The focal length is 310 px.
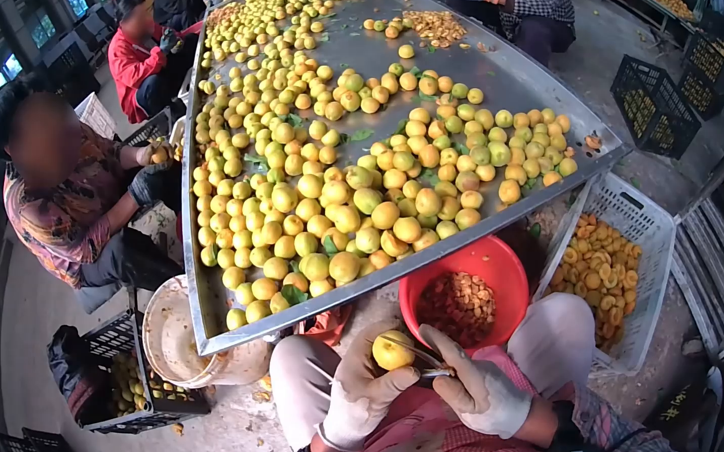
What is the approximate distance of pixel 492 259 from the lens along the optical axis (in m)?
0.748

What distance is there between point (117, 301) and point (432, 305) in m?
1.292

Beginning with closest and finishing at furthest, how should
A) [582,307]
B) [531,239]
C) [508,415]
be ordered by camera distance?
[508,415], [582,307], [531,239]

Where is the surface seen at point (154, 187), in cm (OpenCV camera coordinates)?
(-57.2, -10.1, 71.3)

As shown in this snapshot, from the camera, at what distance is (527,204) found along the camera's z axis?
516 millimetres

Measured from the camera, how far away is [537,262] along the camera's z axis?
37.04 inches

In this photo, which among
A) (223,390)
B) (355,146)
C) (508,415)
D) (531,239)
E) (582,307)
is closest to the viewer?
(508,415)

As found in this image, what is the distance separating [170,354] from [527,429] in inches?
34.02

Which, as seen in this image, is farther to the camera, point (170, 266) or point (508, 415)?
point (170, 266)

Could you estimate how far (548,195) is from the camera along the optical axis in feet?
1.707

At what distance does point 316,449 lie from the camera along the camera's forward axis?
0.271m

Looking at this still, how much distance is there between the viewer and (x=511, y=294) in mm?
690

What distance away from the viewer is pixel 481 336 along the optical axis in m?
0.773

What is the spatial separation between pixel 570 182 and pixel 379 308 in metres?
0.645

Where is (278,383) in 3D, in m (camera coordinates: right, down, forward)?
(-0.145, 0.270, 0.472)

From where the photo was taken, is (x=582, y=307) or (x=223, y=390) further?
(x=223, y=390)

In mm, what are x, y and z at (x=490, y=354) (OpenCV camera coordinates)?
(246, 252, 530)

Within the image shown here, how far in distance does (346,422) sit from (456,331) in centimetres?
60.8

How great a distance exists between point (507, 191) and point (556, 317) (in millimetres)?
254

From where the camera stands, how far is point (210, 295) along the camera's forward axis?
22.47 inches

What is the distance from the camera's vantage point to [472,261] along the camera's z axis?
33.84 inches

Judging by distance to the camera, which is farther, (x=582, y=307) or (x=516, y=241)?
(x=516, y=241)

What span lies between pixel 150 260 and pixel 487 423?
0.830 metres
